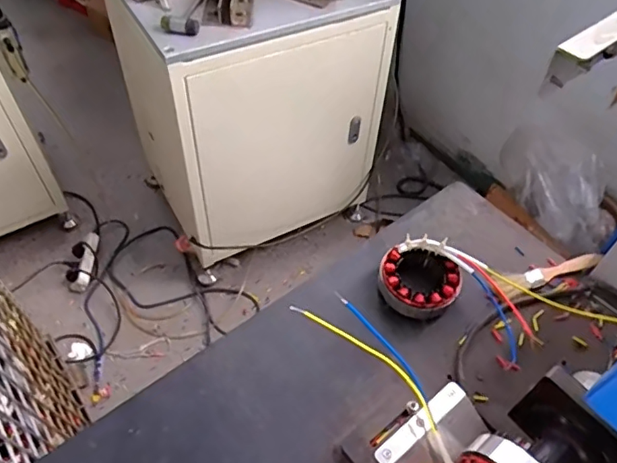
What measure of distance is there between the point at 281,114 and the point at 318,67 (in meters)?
0.144

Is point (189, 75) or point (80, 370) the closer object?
point (189, 75)

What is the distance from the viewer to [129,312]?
4.776 ft

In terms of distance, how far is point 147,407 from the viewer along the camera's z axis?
51.4 cm

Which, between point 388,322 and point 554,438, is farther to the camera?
point 388,322

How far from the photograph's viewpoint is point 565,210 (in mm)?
1262

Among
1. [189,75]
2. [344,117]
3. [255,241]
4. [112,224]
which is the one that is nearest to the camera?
[189,75]

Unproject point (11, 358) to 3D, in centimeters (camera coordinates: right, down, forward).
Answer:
(-51.8, 22.1, 91.7)

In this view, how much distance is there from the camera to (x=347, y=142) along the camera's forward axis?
137.8 cm

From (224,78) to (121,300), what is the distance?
0.752 meters

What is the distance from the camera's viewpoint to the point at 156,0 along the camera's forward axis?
1.039 metres

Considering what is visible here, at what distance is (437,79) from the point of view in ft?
6.081

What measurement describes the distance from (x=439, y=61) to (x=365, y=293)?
1.449m

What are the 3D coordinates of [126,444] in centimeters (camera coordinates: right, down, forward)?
(-17.1, 19.9, 49.6)

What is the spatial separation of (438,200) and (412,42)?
1.306 m

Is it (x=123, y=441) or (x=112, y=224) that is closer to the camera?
(x=123, y=441)

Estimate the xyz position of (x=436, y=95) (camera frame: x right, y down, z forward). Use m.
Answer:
(0.457, -0.486, 1.865)

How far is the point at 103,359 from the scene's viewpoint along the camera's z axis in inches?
54.55

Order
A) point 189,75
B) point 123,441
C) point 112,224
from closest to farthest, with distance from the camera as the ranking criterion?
point 123,441 → point 189,75 → point 112,224

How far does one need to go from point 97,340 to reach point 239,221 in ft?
1.650

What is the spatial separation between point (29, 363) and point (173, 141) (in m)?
0.715

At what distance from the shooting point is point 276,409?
0.521 meters

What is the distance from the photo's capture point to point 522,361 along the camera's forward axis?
0.555 metres
